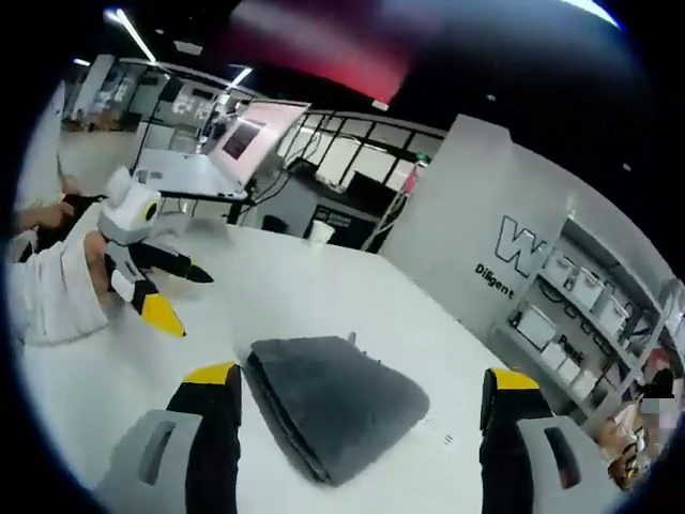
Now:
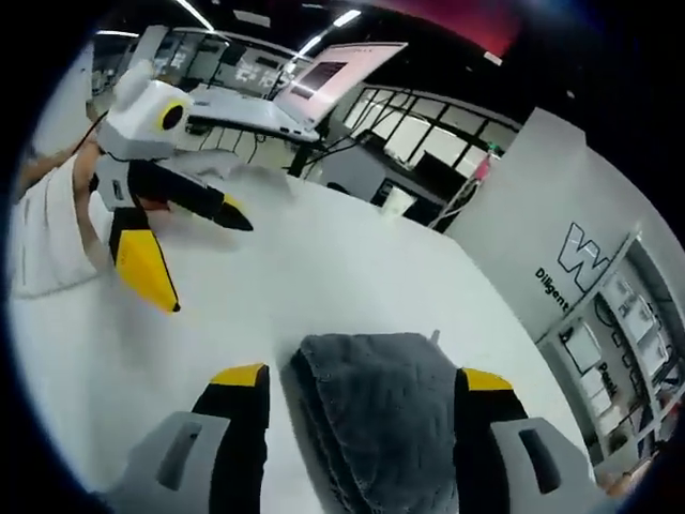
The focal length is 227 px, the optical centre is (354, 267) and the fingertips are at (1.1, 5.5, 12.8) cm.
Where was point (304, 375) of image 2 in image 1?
[258, 367]
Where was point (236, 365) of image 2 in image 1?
[206, 365]
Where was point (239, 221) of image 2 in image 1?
[203, 276]
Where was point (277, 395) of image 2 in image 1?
[246, 390]
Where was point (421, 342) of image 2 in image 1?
[338, 342]
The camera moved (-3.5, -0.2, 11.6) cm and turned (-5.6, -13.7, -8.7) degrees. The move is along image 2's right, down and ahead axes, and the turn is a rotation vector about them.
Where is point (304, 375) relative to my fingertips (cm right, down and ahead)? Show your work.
Same point in image 1: (258, 367)
Lens distortion: too large to triangulate
Depth by eye ≈ 15.7 cm
Right of the camera ≈ -3.9 cm
Down from the camera ≈ 8.3 cm
From the fingertips = (right, down, depth) - fingertips = (-3.9, 8.3, 15.7) - (1.1, 5.5, 12.8) = (-5.0, 2.8, 2.9) cm
If I closed now, would that point be between the fingertips? no
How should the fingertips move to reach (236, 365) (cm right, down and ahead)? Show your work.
Same point in image 1: (206, 365)
Lens distortion: too large to triangulate
Depth by eye ≈ 15.1 cm
Right of the camera ≈ -9.5 cm
Down from the camera ≈ 7.9 cm
From the fingertips = (right, down, depth) - fingertips = (-9.5, 7.9, 15.1) - (1.1, 5.5, 12.8) = (-10.6, 2.4, 2.3) cm
If I closed now, would that point be between the fingertips? no
